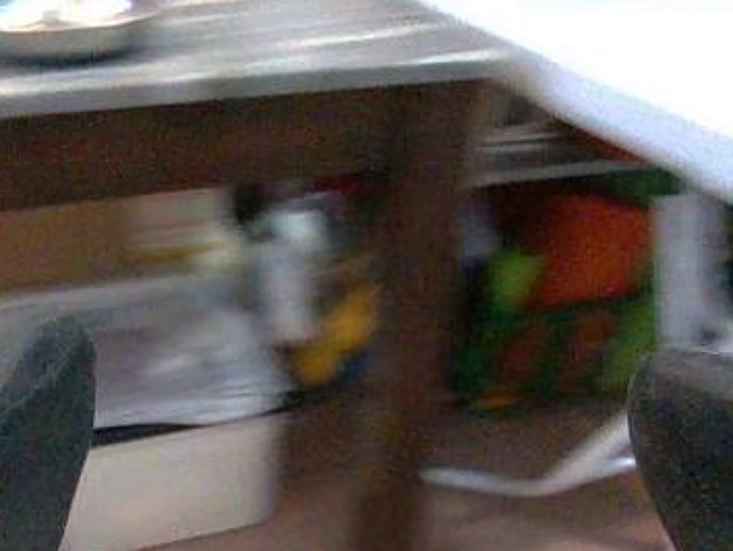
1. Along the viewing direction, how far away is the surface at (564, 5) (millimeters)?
Roughly 838 millimeters from the viewpoint.
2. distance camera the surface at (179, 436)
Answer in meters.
The camera is 0.989 meters from the surface at (179, 436).
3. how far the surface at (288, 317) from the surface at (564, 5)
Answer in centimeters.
It comes to 51.1 centimeters.
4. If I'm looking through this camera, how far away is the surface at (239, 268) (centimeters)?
About 114.7 centimeters from the camera.
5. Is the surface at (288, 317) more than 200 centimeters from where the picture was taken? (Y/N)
N
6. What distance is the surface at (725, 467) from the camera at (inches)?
About 3.3 inches.
